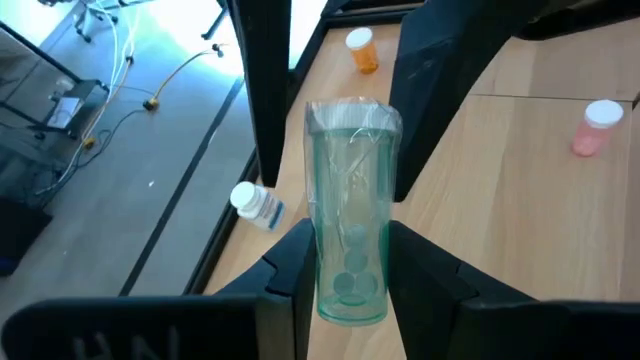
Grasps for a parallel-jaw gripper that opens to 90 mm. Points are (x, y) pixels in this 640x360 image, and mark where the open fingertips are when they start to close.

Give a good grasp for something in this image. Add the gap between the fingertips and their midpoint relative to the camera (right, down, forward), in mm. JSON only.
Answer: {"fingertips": [[345, 59], [381, 43]], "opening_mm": 66, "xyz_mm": [70, -228, 558]}

